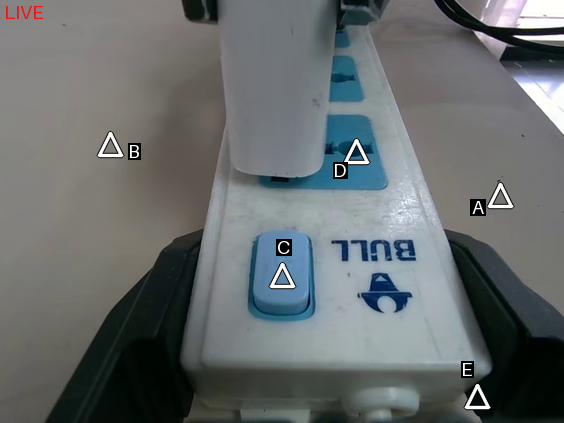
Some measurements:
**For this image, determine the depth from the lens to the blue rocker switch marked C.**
6.9 centimetres

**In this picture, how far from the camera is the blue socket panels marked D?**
10.2 centimetres

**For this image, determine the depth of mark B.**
14.6 centimetres

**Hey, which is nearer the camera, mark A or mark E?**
mark E

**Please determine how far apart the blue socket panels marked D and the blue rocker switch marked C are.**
5.0 centimetres

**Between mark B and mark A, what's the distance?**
16.0 centimetres

